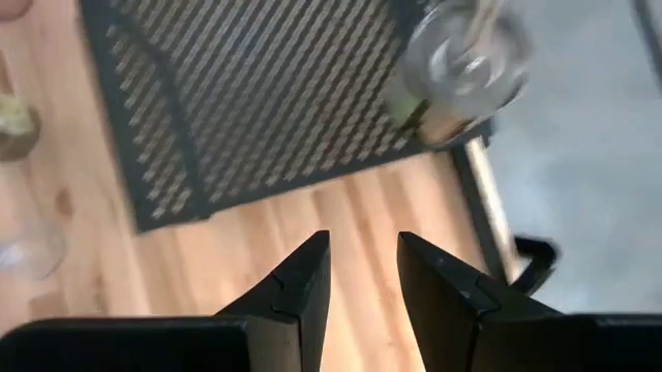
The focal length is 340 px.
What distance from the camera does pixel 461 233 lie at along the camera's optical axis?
0.424 meters

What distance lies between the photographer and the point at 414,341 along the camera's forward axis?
41.3 centimetres

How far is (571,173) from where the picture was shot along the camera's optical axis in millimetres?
1277

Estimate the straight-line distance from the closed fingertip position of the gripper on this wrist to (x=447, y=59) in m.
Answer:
0.143

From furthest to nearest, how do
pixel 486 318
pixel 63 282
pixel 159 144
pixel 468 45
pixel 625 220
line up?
pixel 625 220 > pixel 63 282 > pixel 159 144 > pixel 468 45 > pixel 486 318

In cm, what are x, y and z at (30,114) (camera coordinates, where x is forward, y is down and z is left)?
(40.6, -8.9, 37.5)

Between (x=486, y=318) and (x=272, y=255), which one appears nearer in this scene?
(x=486, y=318)

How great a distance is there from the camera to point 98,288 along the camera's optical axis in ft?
1.305

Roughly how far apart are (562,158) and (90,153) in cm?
146.0

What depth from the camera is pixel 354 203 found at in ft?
1.378

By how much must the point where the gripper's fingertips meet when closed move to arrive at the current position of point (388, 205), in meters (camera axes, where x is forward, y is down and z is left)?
(0.313, 0.004, -0.054)

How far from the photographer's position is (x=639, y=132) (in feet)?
4.274

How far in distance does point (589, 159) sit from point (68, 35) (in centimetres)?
157.6

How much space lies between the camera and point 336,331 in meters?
0.409

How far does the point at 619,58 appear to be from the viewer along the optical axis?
1323 mm

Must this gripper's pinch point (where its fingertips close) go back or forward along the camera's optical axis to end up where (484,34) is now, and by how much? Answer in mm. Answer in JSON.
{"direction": "forward", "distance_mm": 91}

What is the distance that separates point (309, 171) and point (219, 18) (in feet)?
0.502

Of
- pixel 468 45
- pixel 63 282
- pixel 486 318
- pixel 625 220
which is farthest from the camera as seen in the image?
pixel 625 220

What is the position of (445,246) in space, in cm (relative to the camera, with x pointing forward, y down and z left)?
(42.2, 7.5, -13.7)

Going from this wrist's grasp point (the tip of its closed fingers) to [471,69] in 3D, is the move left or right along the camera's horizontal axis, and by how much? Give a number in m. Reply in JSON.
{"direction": "right", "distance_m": 0.071}

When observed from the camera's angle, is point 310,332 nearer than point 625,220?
Yes

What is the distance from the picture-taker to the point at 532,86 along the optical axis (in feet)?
4.249

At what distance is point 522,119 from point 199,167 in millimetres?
1327

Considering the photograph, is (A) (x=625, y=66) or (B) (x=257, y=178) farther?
(A) (x=625, y=66)

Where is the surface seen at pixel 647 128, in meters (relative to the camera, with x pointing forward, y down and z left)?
(1.305, -0.231, -1.219)

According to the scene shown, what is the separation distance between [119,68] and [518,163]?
51.99 inches

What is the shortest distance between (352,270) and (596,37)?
153.4cm
